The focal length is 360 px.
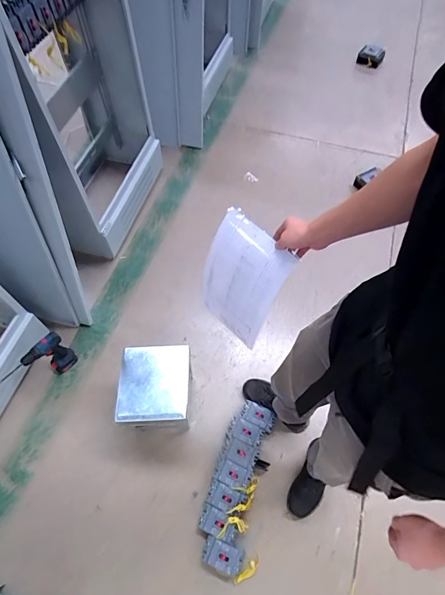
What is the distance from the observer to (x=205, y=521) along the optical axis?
1154 millimetres

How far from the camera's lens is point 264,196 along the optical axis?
2128mm

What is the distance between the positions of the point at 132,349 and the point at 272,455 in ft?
2.108

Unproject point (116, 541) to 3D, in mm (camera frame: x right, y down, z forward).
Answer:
(-352, 809, 1186)

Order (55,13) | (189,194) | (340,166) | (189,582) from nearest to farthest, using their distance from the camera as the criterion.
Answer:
(189,582), (55,13), (189,194), (340,166)

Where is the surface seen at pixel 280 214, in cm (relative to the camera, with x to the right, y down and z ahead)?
(35.4, -50.6, 217.8)

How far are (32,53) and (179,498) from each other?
157.1 centimetres

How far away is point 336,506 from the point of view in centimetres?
122.6

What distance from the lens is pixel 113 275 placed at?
1.678m

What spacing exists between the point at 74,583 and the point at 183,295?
1.075 m

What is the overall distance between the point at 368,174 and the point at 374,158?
0.227m

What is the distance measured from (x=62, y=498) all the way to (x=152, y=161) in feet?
5.128

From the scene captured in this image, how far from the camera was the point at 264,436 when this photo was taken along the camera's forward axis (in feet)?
4.288

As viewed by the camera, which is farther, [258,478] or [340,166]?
[340,166]

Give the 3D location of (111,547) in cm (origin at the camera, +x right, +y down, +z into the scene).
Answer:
(-36.5, 82.3, 117.4)

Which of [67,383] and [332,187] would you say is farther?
[332,187]

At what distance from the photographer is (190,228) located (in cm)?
184.2

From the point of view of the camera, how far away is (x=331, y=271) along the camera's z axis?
1.632 m

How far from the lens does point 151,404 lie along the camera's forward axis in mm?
1156

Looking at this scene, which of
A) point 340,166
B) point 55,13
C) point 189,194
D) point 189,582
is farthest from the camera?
point 340,166

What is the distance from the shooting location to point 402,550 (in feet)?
1.728

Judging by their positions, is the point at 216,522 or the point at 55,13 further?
the point at 55,13

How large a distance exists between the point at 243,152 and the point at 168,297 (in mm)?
1018
